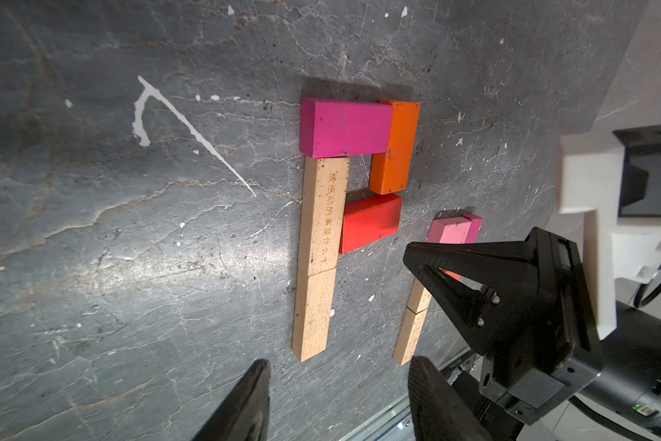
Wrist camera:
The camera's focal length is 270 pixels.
Measured across, the red block near column 370, row 220 comes to 3.4 cm.
Of the magenta block near column 343, row 127 and the red block near column 370, row 220, the one farther from the camera is the red block.
